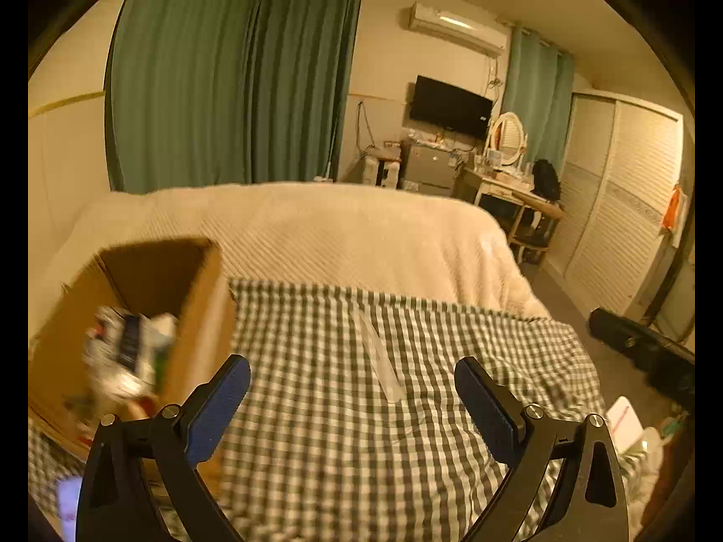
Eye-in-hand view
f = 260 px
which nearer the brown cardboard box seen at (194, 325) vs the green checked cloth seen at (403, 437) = the brown cardboard box
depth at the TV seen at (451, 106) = 166.9 centimeters
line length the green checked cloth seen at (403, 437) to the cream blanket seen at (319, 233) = 38.0 centimeters
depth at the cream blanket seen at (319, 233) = 48.6 centimeters
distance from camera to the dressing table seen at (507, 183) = 177.1 centimeters
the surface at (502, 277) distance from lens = 51.2 centimeters
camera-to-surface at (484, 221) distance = 64.8 centimeters
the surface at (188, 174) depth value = 124.9 centimeters
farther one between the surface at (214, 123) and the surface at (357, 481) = the surface at (214, 123)
